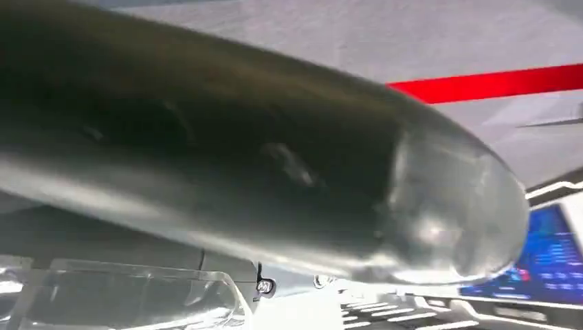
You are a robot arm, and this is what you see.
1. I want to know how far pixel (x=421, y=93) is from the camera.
576 millimeters
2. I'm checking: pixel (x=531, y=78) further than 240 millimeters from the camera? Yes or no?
yes
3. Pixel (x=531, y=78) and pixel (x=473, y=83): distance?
121 millimeters
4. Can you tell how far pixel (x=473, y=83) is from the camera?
586 millimeters
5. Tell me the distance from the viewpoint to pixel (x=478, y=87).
587 millimeters
